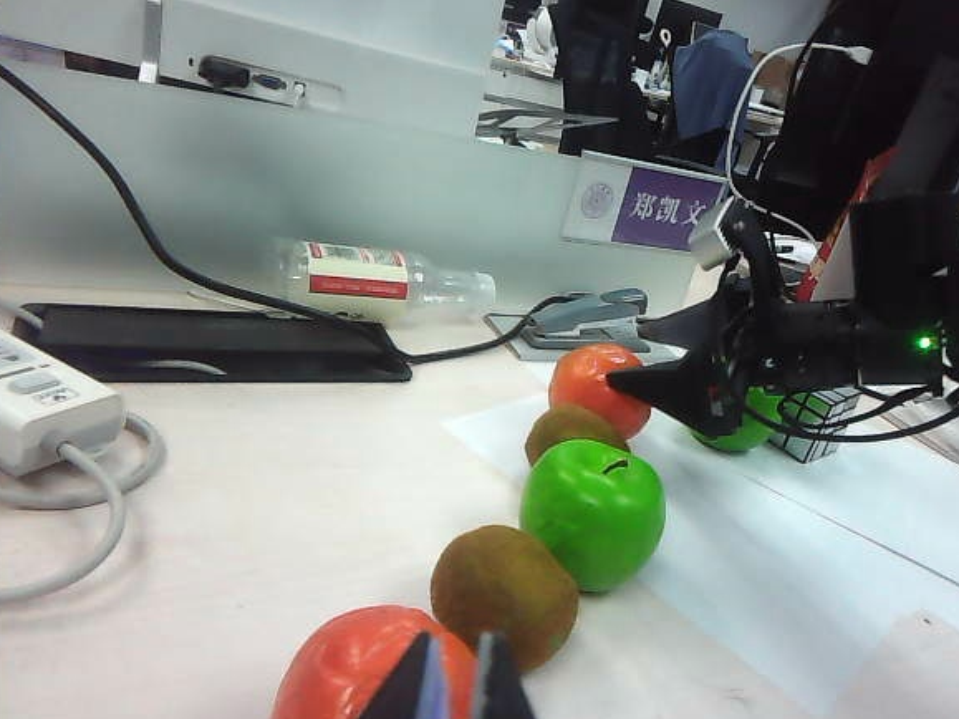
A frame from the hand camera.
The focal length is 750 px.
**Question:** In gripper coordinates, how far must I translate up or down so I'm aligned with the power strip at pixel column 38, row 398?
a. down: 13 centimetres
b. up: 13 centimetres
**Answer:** a

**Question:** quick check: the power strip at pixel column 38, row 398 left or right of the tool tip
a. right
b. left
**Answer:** b

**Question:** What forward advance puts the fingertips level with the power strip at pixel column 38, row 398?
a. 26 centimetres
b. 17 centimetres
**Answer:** a

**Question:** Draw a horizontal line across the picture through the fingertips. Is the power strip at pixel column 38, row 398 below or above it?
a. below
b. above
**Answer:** b

